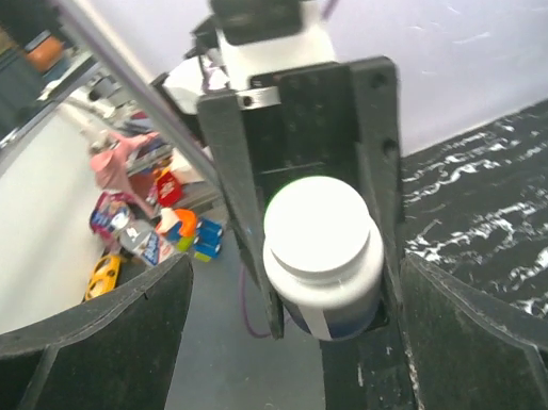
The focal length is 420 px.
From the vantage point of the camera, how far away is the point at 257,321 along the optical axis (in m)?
0.731

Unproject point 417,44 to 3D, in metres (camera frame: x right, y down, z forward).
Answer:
(0.252, -0.283, 0.718)

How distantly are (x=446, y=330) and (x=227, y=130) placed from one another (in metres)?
0.146

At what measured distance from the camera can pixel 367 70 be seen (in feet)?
0.660

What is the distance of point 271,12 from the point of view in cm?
19.9

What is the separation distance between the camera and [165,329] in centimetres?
12.1

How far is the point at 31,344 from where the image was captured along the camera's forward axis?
7.1 cm

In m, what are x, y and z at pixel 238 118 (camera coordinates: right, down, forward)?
(-0.018, -0.043, 0.210)

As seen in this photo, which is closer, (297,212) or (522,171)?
(297,212)

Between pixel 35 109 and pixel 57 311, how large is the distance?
191.1cm

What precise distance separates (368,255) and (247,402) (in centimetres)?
55.6

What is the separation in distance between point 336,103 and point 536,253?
1.536ft

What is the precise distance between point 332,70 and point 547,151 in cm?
58.9

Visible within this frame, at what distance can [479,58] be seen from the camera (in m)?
0.727

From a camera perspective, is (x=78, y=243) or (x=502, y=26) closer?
(x=502, y=26)

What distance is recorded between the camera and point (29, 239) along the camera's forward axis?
243.6cm

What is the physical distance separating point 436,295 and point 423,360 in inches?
0.96

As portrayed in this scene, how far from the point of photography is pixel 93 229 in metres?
2.864

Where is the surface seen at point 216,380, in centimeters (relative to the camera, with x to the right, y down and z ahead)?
(-9.4, 29.1, 69.4)

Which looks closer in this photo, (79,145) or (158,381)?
(158,381)

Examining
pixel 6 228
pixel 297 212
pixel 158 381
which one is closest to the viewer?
pixel 158 381

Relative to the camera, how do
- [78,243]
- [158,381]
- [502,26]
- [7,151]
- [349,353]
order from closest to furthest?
[158,381] < [349,353] < [502,26] < [7,151] < [78,243]

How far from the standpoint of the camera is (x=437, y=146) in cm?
78.3
